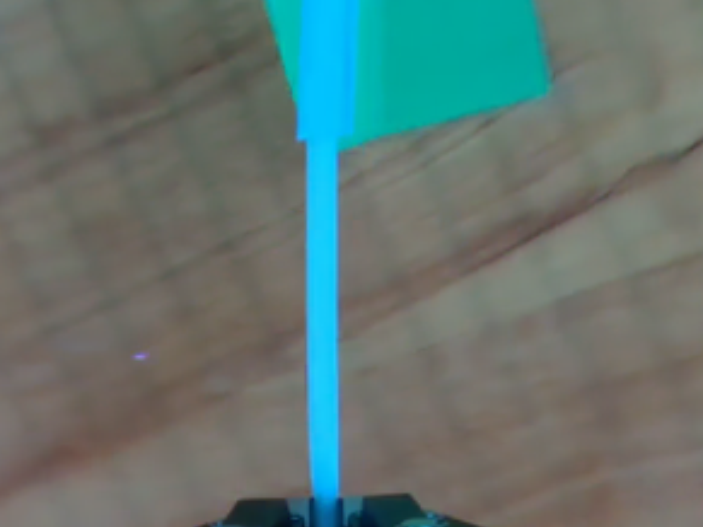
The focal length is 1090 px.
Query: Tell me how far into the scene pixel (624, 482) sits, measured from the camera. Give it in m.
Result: Looks like 0.610 meters.
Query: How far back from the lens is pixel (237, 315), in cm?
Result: Its depth is about 62.1 centimeters.
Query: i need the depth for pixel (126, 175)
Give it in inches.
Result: Depth: 24.1 inches.
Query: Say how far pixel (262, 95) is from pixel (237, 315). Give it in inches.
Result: It comes to 4.9 inches.
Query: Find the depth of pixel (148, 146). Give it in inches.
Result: Roughly 24.0 inches.
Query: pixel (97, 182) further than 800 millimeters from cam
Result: no
